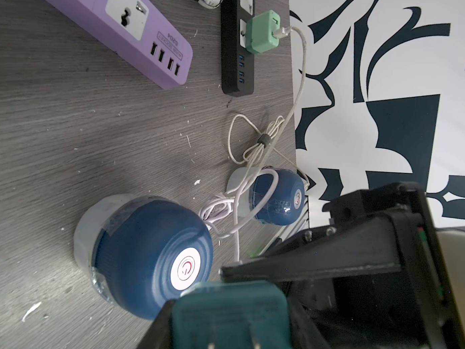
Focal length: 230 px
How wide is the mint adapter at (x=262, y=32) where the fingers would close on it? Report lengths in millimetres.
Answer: 43 millimetres.
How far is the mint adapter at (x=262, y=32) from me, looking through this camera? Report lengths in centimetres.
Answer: 34.7 centimetres.
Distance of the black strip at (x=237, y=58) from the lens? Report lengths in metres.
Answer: 0.334 metres.
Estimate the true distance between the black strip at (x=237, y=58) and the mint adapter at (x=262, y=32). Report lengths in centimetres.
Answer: 6.2 centimetres.
